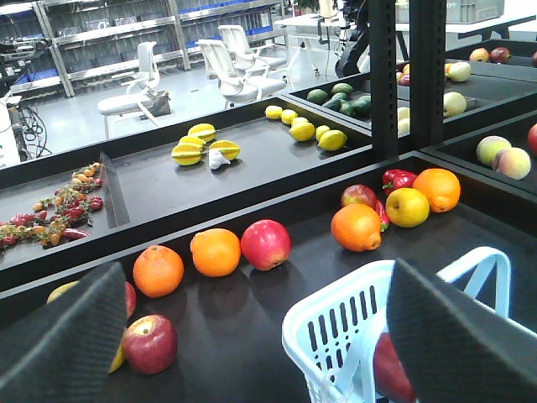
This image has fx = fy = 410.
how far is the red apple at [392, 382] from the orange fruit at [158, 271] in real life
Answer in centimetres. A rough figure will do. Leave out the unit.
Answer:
42
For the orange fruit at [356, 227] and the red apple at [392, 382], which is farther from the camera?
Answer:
orange fruit
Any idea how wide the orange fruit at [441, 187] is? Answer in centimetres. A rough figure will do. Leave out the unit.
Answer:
9
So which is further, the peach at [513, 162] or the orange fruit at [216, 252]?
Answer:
peach
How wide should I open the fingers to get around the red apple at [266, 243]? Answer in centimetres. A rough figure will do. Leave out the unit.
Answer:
9
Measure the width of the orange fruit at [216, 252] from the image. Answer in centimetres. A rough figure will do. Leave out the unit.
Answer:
9
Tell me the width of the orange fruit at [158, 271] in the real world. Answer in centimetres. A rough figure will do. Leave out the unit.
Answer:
9
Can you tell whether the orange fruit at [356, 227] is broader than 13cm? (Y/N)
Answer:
N
